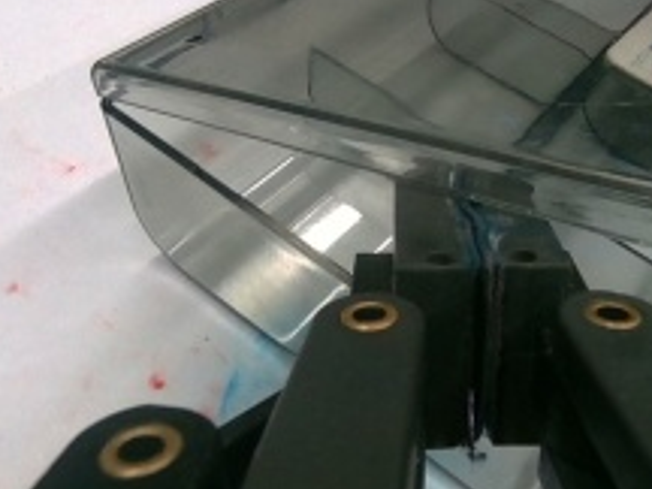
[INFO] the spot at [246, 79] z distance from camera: 164 mm
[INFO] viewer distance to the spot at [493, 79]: 218 mm
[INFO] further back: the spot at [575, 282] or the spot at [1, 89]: the spot at [1, 89]
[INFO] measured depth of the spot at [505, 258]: 85 mm
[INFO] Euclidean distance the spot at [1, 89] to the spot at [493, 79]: 149 mm
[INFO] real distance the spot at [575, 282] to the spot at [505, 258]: 10 mm
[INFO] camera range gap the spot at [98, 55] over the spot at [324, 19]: 34 mm
